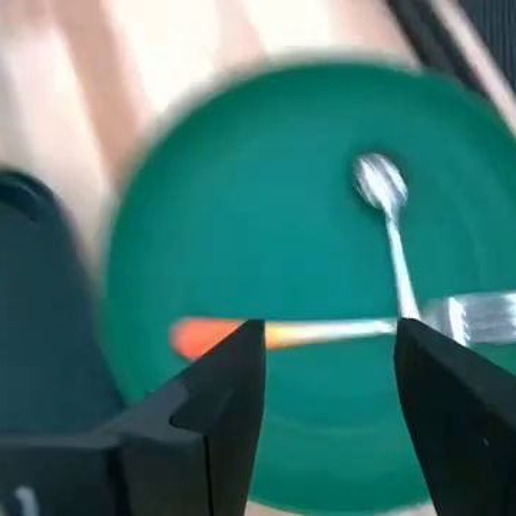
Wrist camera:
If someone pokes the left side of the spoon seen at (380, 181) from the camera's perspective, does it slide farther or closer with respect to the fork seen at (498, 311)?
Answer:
closer
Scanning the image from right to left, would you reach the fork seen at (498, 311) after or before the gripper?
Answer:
before
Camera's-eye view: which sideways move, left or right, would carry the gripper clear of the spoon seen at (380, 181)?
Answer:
left
